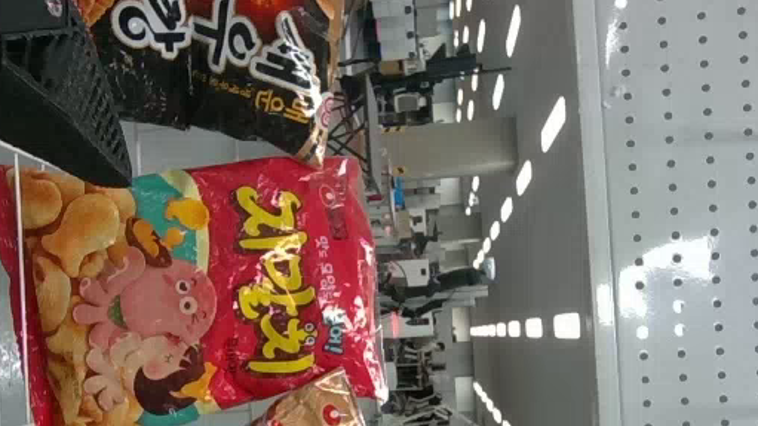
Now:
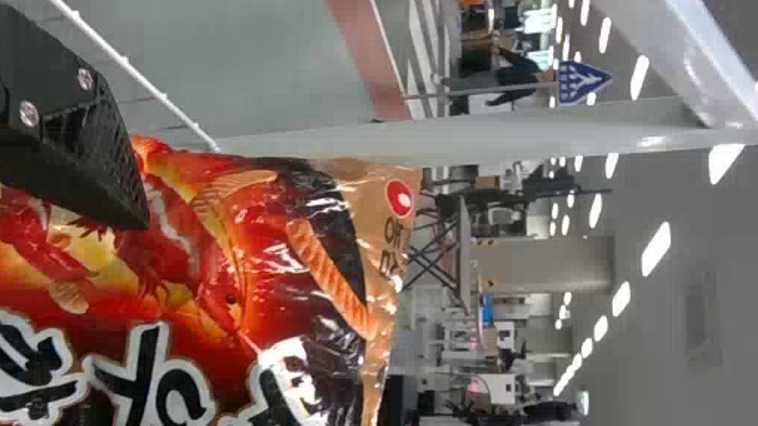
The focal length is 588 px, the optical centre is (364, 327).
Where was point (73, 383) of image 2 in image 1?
[184, 33]
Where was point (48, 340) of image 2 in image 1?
[176, 1]
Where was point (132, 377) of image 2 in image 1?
[216, 27]
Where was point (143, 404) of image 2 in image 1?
[222, 42]
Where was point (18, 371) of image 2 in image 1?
[163, 17]
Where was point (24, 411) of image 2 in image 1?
[163, 45]
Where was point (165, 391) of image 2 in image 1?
[233, 35]
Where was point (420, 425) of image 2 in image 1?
hidden
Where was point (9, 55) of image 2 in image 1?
out of view
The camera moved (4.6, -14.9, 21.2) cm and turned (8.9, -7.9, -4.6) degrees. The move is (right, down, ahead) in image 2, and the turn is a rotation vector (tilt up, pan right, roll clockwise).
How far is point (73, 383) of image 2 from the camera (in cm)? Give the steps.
In image 1: (184, 33)
Lens distortion: small
With the camera's turn undone = (184, 33) rotated by (-8.9, 7.9, 4.6) degrees = (296, 137)
Disparity in y = 137 − 383 = -246 px
Pixels from centre = 137 − 327 = -190 px
Depth = (focal length × move down − pixels from centre × move ahead) / disparity = (588 × (-14.9) − (-190) × 21.2) / (-246) = (-8761.2 − (-4028)) / (-246) = -4733.2 / (-246) = 19.2 cm
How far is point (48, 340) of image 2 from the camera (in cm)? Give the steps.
In image 1: (176, 1)
Lens distortion: small
With the camera's turn undone = (176, 1) rotated by (-8.9, 7.9, 4.6) degrees = (292, 110)
Disparity in x = 292 − 48 = 244 px
Pixels from centre = 292 − 364 = -72 px
Depth = (focal length × move right − pixels from centre × move ahead) / disparity = (588 × 4.6 − (-72) × 21.2) / 244 = (2704.8 − (-1526.4)) / 244 = 4231.2 / 244 = 17.3 cm
